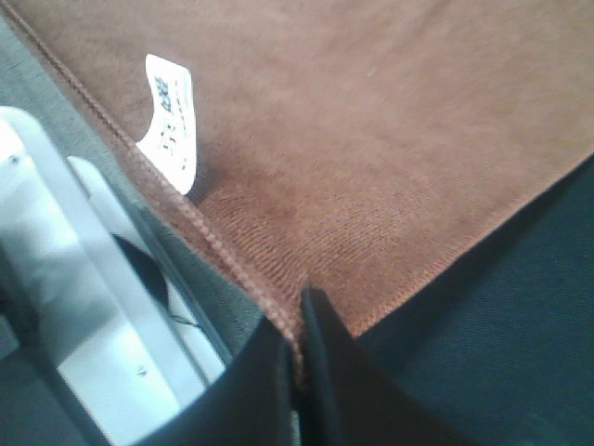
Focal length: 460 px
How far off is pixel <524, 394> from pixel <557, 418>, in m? 0.025m.
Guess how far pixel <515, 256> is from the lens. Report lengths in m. 0.315m.
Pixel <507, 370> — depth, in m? 0.302m.
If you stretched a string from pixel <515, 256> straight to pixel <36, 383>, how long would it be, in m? 0.317m.
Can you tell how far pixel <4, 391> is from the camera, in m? 0.286m.
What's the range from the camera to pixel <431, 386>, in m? 0.299m.
